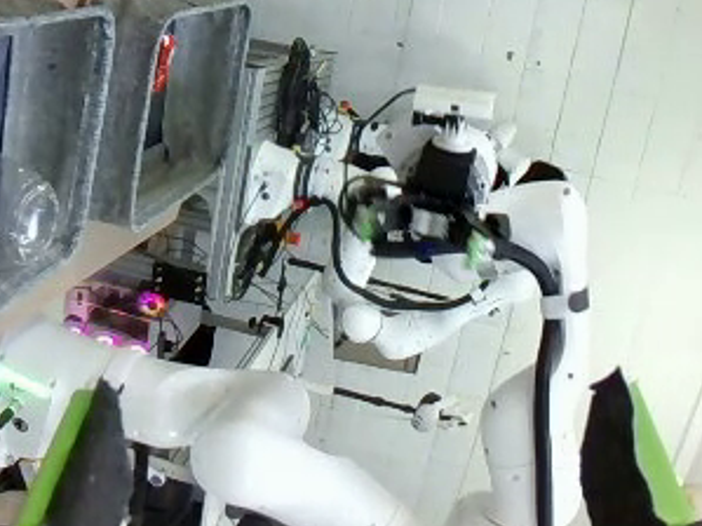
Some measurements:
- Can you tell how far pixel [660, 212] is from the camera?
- 3.52 m
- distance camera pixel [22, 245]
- 0.56 m
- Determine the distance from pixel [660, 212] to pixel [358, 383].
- 1.58 m
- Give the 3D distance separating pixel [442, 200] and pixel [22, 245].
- 0.39 m
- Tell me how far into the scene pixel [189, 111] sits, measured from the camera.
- 1.04 m
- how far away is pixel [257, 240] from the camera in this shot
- 2.25 m
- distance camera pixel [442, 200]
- 0.79 m
